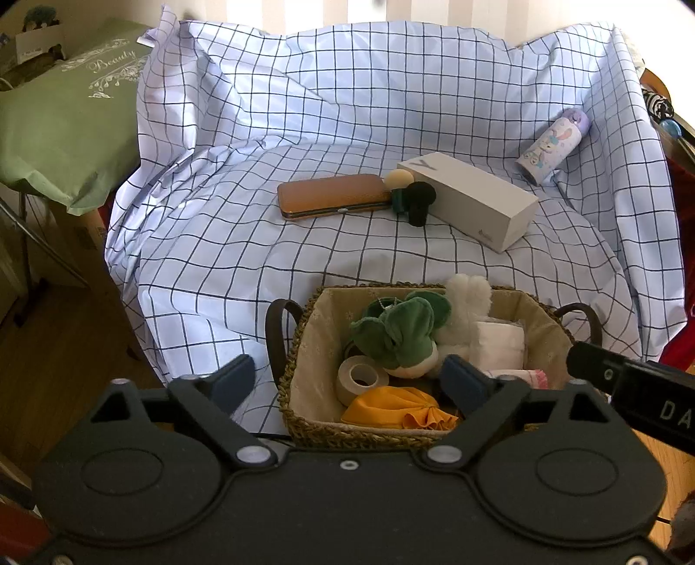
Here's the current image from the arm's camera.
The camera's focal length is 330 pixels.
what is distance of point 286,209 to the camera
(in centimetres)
39.0 centimetres.

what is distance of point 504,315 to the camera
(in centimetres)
31.1 centimetres.

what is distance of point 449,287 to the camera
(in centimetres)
30.4 centimetres.

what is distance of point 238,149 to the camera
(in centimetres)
52.1 centimetres.

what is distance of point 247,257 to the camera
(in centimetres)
34.7 centimetres.

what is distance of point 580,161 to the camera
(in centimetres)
46.3 centimetres.

